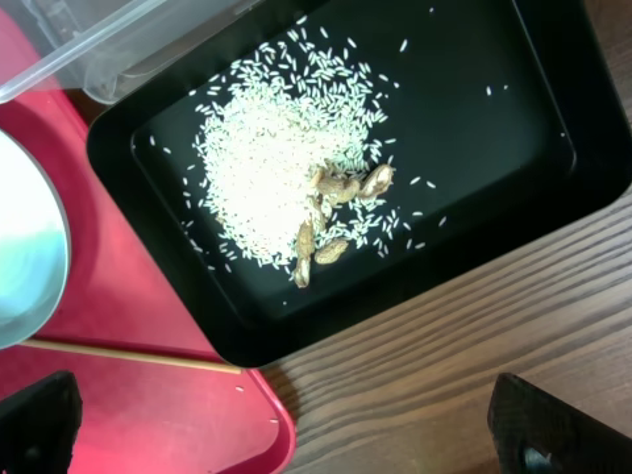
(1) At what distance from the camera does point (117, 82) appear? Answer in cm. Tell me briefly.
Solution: Approximately 26.4cm.
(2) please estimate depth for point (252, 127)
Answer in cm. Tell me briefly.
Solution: Close to 27.3cm.
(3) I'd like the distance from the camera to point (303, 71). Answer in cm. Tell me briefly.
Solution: Close to 26.3cm.
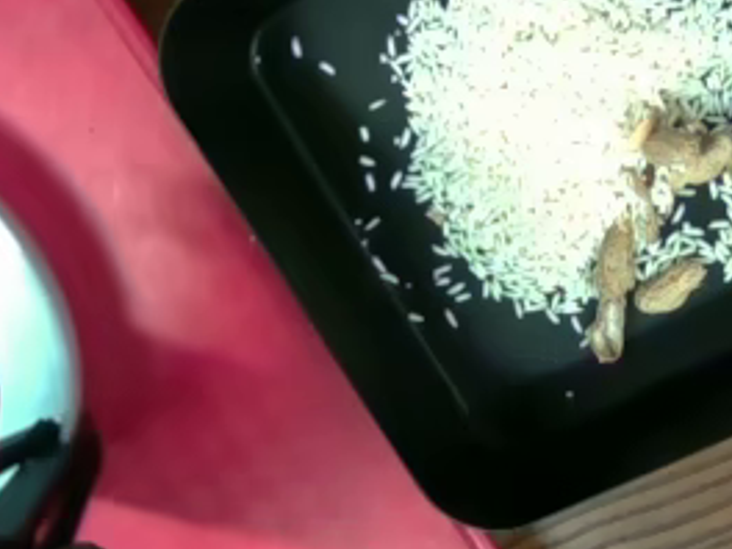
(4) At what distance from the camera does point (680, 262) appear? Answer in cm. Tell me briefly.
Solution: Approximately 27.4cm.
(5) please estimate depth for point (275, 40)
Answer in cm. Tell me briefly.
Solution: Close to 29.8cm.
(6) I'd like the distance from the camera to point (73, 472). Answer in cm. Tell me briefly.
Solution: Close to 32.8cm.
